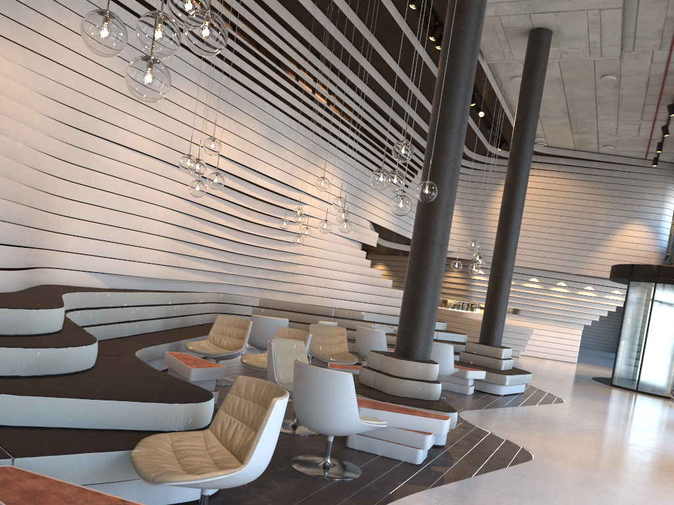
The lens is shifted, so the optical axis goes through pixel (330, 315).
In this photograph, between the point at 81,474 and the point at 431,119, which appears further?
the point at 431,119

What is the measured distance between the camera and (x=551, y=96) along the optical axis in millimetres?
12760

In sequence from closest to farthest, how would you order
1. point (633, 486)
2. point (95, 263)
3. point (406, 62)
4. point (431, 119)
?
1. point (633, 486)
2. point (431, 119)
3. point (95, 263)
4. point (406, 62)

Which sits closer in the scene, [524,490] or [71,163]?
[524,490]

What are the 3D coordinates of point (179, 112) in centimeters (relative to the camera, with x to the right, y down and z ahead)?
(-187, -251, 718)

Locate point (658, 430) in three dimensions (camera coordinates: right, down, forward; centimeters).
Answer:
(454, 159, 803)

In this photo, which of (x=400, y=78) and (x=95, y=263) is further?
(x=400, y=78)

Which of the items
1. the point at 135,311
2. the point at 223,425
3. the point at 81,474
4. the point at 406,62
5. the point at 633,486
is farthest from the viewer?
the point at 406,62

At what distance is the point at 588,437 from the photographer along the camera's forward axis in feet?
22.2

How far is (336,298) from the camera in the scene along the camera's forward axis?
1117 cm

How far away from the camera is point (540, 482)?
15.2ft

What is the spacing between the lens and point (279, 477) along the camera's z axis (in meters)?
3.89

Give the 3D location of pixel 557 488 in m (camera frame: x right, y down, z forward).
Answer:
(1.79, 1.36, 4.57)

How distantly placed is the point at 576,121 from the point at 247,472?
1422 centimetres

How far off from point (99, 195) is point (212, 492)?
163 inches

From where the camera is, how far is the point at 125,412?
3120 millimetres

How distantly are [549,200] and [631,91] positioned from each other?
535 centimetres

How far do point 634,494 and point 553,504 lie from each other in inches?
40.2

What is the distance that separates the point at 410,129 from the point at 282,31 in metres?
5.72

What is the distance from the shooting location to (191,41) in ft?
7.23

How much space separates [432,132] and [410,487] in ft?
11.5

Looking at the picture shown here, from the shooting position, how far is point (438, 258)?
576 centimetres

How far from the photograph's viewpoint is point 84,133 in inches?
237
